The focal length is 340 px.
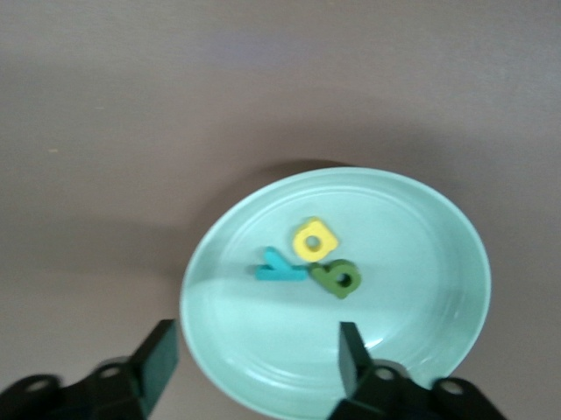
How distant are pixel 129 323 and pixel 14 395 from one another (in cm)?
15.6

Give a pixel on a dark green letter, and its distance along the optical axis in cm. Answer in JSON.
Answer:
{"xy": [337, 278], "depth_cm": 23.3}

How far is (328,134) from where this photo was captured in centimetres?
20.3

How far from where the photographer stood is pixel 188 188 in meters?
0.212

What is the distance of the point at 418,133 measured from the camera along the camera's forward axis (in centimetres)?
20.5

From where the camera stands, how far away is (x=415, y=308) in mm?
244

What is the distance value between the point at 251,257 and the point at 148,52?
13.5 centimetres

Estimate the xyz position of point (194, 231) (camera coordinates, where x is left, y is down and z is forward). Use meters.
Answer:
(0.058, 0.013, 0.223)

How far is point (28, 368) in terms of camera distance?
0.853 feet

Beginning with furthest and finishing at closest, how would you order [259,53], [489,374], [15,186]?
[489,374] → [15,186] → [259,53]

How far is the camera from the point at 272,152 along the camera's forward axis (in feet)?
0.674

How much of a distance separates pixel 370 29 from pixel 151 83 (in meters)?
0.125

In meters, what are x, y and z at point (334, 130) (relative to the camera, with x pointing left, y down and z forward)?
(-0.031, -0.048, 0.202)

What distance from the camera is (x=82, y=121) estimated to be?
19.5 centimetres

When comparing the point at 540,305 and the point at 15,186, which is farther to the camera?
the point at 540,305

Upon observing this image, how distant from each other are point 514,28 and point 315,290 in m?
0.196

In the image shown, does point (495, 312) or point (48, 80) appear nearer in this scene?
point (48, 80)

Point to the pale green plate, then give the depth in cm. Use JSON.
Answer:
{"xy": [421, 262], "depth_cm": 22.9}

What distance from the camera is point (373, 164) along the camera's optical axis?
21.1cm

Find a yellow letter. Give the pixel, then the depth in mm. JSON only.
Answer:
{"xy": [314, 241], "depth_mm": 222}
